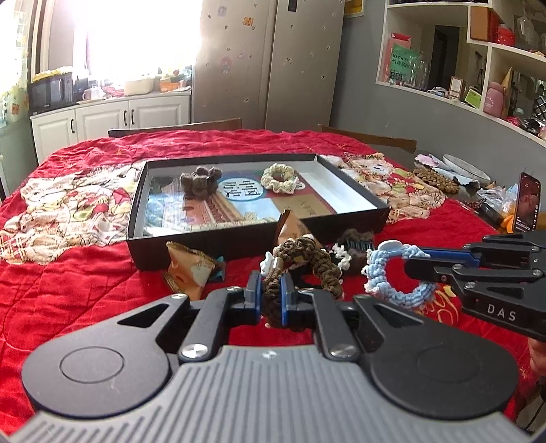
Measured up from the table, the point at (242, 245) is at 0.6 inches.
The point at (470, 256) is 3.6 inches above the table.
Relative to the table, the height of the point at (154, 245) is 1.1 inches.
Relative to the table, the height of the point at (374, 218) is 1.1 inches.
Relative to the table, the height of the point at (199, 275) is 0.8 inches.
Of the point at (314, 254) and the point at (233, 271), the point at (314, 254) is higher.
